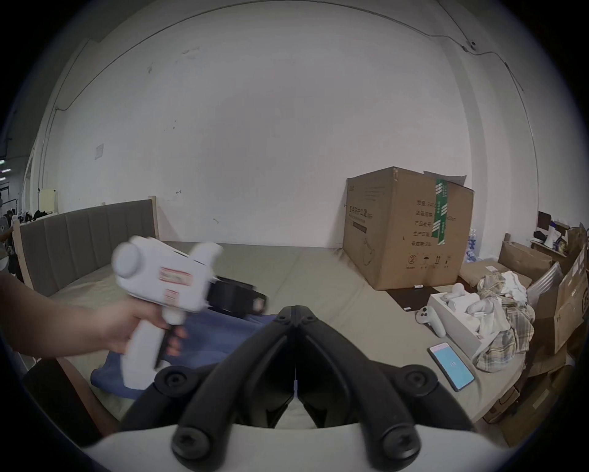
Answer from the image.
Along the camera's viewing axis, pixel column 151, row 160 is 105.2 centimeters out.
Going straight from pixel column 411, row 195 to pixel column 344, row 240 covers 66.0 centimeters.
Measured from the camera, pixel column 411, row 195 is 55.7 centimeters away.
